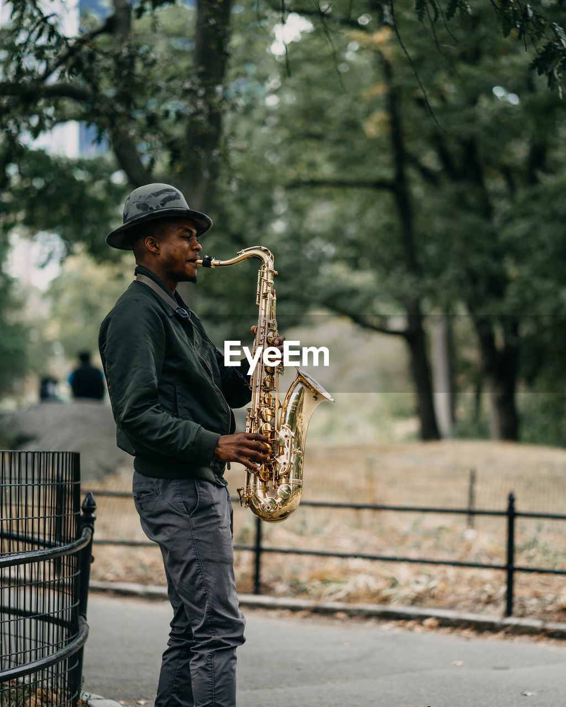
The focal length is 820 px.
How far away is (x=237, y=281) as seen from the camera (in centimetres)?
2016

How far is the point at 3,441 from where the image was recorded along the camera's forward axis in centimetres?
1380

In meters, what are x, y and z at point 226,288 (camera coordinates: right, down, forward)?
(-1.41, -1.63, 20.64)

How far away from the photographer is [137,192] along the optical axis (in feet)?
11.7

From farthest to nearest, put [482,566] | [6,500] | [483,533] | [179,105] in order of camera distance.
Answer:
[483,533] > [179,105] > [482,566] > [6,500]

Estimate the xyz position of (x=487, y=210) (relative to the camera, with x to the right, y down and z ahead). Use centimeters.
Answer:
(528, -368, 2119)

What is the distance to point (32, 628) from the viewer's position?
208 inches

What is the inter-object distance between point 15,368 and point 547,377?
16.8m

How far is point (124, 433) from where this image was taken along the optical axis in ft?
11.3

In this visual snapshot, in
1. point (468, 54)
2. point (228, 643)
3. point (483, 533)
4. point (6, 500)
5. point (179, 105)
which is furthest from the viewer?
point (468, 54)

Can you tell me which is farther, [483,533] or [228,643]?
[483,533]

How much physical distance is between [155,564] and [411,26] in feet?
37.5

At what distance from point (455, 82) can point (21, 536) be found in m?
17.2

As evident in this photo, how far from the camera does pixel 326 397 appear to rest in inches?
162

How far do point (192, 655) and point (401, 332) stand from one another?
757 inches

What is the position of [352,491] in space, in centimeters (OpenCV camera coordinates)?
(109, 215, 1280)

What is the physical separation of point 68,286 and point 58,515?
37573mm

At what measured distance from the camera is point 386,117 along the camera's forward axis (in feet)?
68.1

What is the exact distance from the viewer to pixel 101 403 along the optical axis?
15945 mm

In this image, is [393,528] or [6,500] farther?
[393,528]

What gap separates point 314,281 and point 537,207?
6241mm

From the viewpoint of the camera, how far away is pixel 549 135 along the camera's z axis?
16.8 m

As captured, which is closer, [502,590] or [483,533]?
[502,590]
